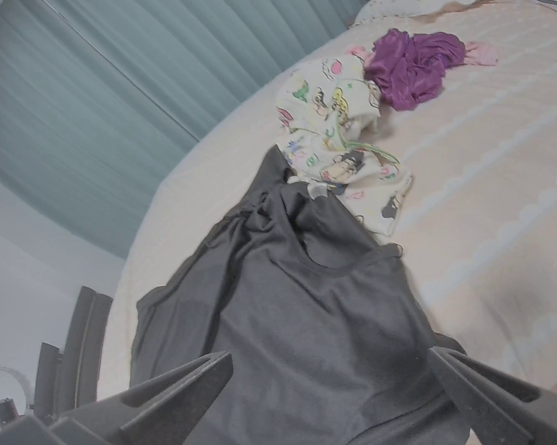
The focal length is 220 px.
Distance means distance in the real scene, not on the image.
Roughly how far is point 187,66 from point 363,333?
1723 millimetres

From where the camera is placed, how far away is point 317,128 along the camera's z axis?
0.330 meters

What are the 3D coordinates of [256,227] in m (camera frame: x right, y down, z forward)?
(-0.032, 0.006, 0.314)

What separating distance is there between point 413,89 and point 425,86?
0.070 feet

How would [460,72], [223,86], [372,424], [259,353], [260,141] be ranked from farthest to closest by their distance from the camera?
1. [223,86]
2. [260,141]
3. [460,72]
4. [259,353]
5. [372,424]

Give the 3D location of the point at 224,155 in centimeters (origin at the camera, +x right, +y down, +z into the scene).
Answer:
(-18.0, -21.9, 70.9)

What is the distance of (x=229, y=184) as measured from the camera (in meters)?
0.526

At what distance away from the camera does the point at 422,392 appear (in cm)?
9.4

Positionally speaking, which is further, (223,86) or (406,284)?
(223,86)

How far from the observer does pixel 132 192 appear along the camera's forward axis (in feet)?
5.824

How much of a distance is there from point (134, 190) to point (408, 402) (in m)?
2.183

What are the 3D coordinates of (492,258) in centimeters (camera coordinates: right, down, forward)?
(16.4, 2.4, 11.5)

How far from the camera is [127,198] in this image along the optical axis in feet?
5.898

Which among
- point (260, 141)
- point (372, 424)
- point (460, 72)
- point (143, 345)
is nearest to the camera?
point (372, 424)

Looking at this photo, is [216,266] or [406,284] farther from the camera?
[216,266]

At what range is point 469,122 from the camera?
0.192m

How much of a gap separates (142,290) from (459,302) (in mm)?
726

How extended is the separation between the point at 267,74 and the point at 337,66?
132.9 cm

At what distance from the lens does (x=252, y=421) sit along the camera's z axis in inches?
6.48

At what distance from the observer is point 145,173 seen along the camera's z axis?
5.549 ft

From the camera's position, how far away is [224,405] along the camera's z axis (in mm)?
196

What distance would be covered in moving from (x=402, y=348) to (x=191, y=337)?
297mm

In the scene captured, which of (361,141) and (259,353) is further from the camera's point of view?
(361,141)
